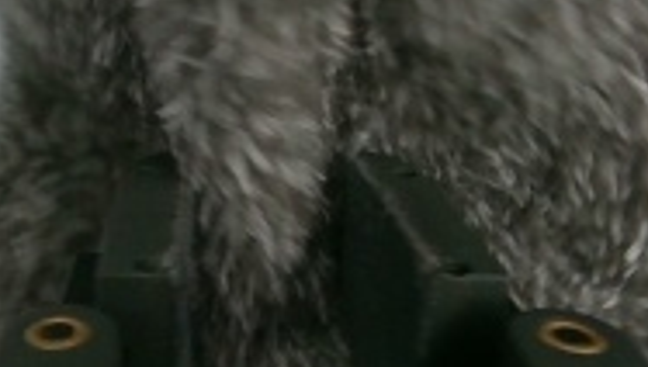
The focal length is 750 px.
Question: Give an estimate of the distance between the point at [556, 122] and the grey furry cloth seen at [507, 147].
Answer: Roughly 0.7 cm.

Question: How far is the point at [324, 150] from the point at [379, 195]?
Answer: It comes to 1.3 cm.

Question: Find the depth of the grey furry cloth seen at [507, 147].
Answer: It's roughly 11.2 cm from the lens.

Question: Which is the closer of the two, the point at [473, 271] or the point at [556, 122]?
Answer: It looks like the point at [473, 271] is nearer.

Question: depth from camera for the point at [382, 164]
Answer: About 10.1 cm.

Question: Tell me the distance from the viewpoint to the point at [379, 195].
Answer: About 9.3 cm from the camera.

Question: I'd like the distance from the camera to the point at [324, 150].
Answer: It's 10.3 cm away.

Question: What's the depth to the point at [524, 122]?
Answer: 11.0 cm, roughly.

